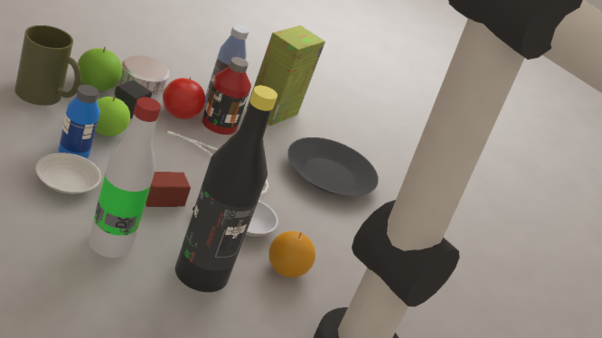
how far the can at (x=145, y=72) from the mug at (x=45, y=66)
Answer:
0.7 ft
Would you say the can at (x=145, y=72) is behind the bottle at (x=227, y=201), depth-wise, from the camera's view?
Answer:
Yes
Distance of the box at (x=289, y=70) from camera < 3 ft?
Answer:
No
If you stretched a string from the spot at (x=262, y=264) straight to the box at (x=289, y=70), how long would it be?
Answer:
1.3 ft
